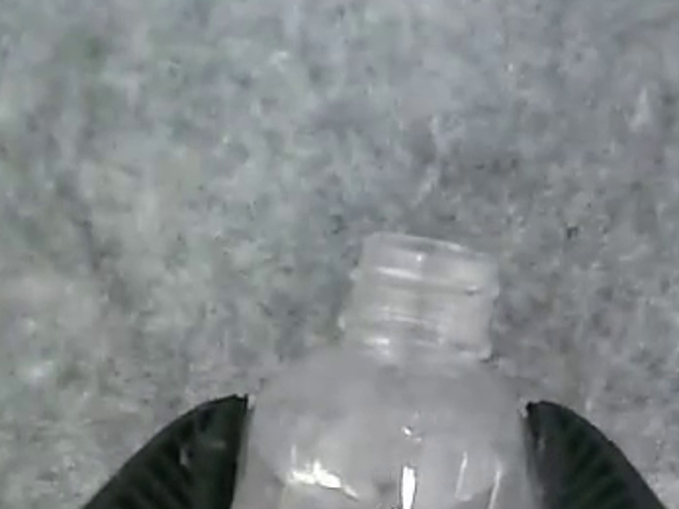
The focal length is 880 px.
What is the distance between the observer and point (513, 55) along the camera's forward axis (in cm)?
13.9

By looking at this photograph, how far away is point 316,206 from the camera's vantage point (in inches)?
5.56

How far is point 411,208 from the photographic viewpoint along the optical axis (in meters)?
0.14

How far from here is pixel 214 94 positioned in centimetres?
13.7

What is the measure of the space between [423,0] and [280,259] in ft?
0.15

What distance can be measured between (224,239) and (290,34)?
0.109 feet

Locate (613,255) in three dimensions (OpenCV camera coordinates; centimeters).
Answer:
(4.7, 0.0, 14.7)

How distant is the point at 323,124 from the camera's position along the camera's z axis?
139mm

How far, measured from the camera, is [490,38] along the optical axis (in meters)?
0.14

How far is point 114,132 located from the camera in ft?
0.45

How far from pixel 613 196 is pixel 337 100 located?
49 millimetres

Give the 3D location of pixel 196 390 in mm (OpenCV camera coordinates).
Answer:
(-23, 22, 145)

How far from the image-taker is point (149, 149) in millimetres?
138

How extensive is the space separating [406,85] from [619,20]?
0.04 meters
